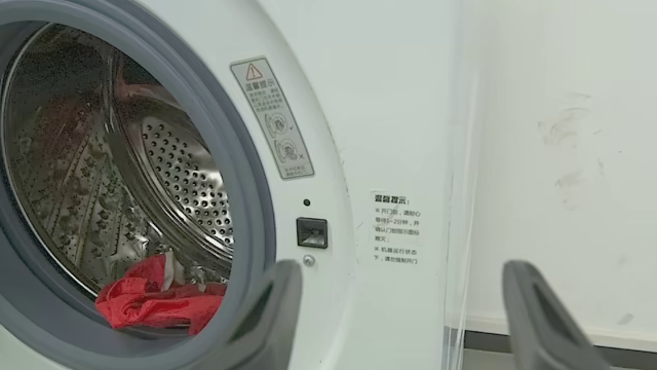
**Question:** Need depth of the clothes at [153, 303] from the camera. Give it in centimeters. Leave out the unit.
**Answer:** 49.5

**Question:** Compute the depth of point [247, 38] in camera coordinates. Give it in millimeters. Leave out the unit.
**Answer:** 344

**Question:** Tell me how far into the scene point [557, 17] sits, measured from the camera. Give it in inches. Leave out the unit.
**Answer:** 31.3

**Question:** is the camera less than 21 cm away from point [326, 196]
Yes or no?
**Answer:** no

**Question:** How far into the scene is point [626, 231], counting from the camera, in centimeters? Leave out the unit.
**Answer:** 83.6

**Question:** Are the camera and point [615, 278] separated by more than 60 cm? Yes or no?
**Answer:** yes

